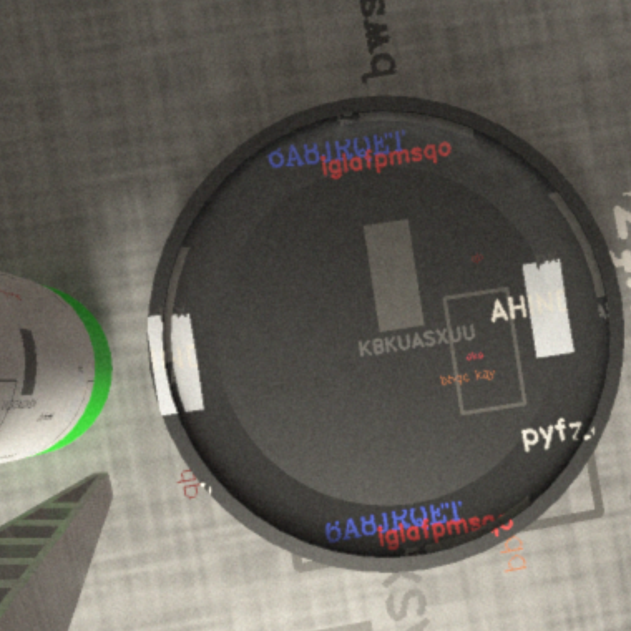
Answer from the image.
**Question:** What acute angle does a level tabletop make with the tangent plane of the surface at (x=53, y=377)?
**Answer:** 90 deg

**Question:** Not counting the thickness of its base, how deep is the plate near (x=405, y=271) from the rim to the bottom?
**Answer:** 0.009 m

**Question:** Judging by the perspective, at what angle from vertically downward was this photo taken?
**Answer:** 6 deg

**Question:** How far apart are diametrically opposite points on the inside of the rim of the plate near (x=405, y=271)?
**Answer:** 0.125 m

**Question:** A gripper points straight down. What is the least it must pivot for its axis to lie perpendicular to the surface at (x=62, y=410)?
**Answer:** 90 deg

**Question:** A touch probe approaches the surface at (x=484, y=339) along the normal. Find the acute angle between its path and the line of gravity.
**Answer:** 0 deg

